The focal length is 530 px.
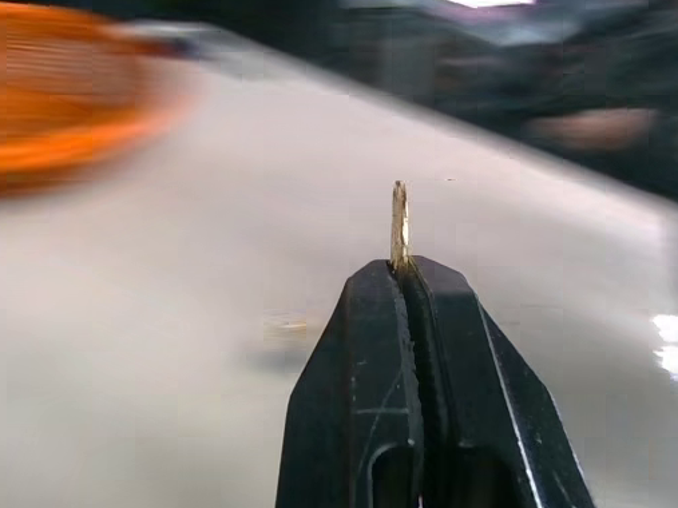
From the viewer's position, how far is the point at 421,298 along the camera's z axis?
3.03 inches

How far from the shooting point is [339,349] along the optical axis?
0.232 feet

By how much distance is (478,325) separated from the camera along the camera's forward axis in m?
0.071

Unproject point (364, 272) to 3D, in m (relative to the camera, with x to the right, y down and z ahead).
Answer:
(0.004, 0.003, 0.090)

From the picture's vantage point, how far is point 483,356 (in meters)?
0.066

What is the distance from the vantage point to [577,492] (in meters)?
0.055

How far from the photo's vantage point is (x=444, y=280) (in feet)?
0.263

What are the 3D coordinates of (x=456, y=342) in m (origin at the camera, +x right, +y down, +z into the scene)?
(0.015, 0.011, 0.068)

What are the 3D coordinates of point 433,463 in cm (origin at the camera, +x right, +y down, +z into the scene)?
(1.1, 2.4, 6.1)

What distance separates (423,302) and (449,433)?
0.021 meters

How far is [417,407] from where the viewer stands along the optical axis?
61mm

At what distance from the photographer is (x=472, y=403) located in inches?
2.39

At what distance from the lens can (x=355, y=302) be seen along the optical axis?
7.6 centimetres
